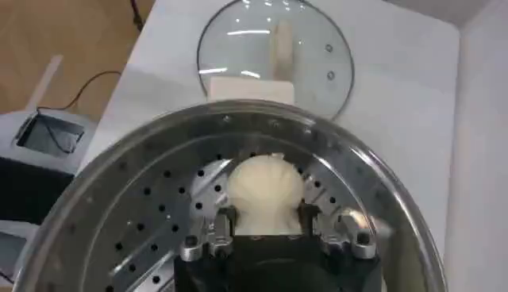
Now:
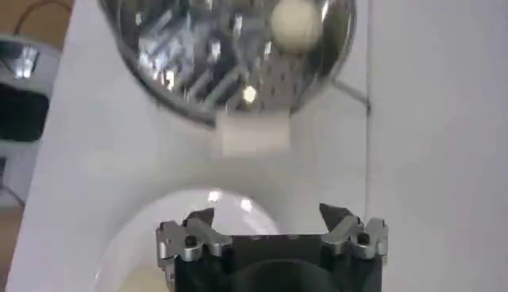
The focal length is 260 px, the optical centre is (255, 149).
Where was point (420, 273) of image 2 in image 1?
out of view
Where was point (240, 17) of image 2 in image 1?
hidden
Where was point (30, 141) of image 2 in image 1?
hidden
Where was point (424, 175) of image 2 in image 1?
out of view
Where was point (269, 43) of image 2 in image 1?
out of view
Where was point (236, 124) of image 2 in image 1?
out of view
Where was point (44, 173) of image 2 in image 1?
out of view
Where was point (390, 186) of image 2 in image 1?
out of view
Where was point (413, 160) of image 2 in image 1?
out of view
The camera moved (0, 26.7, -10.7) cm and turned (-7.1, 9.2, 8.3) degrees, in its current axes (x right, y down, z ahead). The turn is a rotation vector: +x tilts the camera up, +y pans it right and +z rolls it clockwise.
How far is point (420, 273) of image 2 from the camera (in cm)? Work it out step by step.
Same point in image 1: out of view, so can't triangulate
Depth by eye ≈ 52.4 cm
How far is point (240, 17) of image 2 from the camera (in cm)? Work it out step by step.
Same point in image 1: hidden, so can't triangulate
Depth by eye ≈ 36.2 cm
